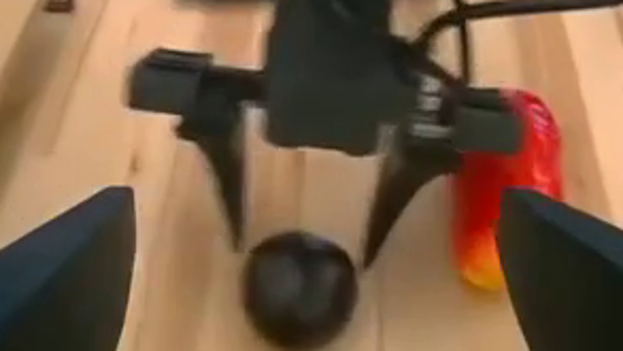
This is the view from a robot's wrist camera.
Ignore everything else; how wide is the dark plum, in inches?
2.1 inches.
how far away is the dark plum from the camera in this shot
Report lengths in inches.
12.6 inches.
